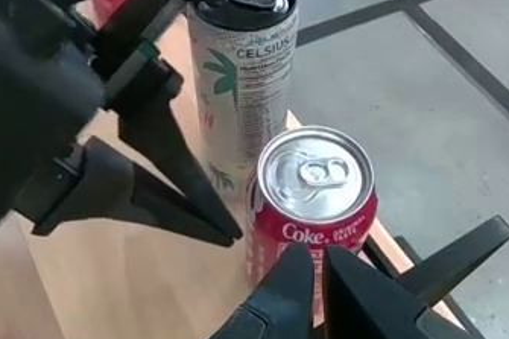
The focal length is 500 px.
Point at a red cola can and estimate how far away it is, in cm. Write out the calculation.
Pixel: (315, 221)
Opposite edges: (254, 201), (377, 201)
Apparent size = 377 - 254 = 123 px
True size ≈ 5.6 cm
Distance from the camera = focal length * true size / apparent size = 500 * 5.6 / 123 = 22.8 cm
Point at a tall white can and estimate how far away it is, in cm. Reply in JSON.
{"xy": [242, 53], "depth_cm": 23.8}
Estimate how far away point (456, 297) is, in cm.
123.9
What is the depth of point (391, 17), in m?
1.79
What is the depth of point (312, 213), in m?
0.22
